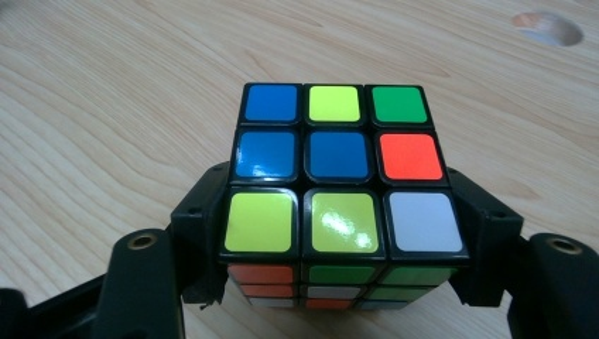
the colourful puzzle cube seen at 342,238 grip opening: 54 millimetres
